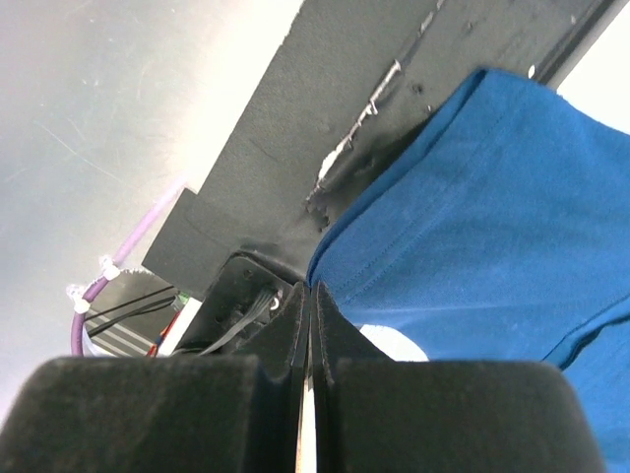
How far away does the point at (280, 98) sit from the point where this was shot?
Approx. 207 millimeters
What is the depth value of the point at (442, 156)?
Approx. 209 millimeters
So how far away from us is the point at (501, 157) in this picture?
Approx. 205 millimeters
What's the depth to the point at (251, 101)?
Approx. 209 millimeters
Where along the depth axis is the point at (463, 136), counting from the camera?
Approx. 205 millimeters
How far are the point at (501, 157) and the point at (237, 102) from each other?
Approx. 145 millimeters
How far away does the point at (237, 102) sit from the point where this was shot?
Approx. 210 millimeters
